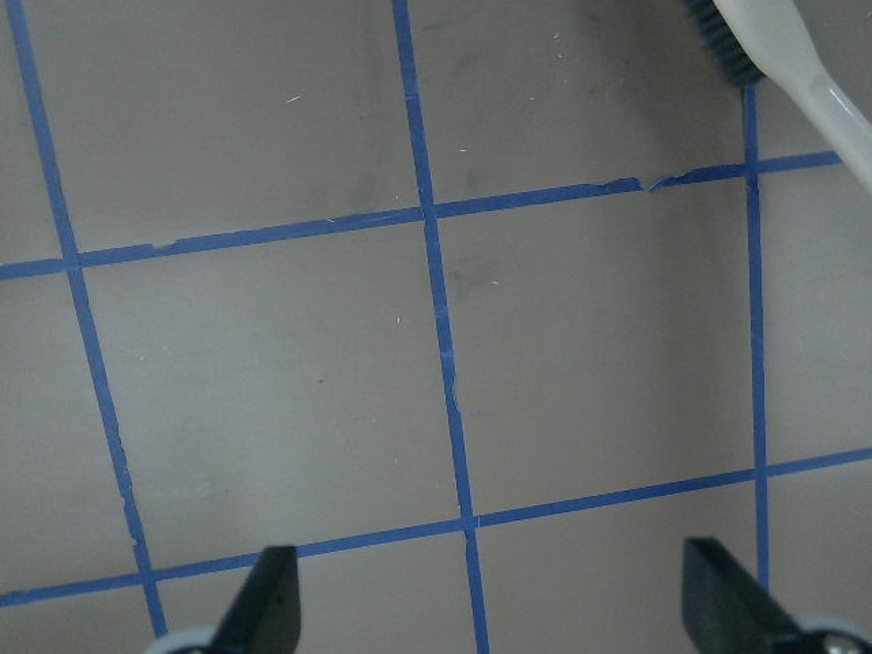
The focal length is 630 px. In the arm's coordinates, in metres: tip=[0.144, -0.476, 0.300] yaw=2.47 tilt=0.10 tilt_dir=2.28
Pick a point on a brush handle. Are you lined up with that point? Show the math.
Brush handle: pixel (827, 108)
Spot straight below the gripper: (418, 358)
Error right in the picture ≈ 0.255 m
Error up in the picture ≈ 0.160 m
Picture right, in the arm's axes = (cos(yaw), sin(yaw)) = (cos(2.47), sin(2.47)) = (-0.783, 0.622)
Picture up, in the arm's axes = (-sin(yaw), cos(yaw)) = (-0.622, -0.783)
Move = error right * picture right + error up * picture up = 0.255 * (-0.783, 0.622) + 0.160 * (-0.622, -0.783) = (-0.299, 0.033) m
Target = tip + move = (0.144, -0.476) + (-0.299, 0.033) = (-0.155, -0.443) m
Length of the move = sqrt((-0.299)^2 + 0.033^2) = 0.301 m
Lined up (within 0.02 m)? 0.301 >= 0.02, so no
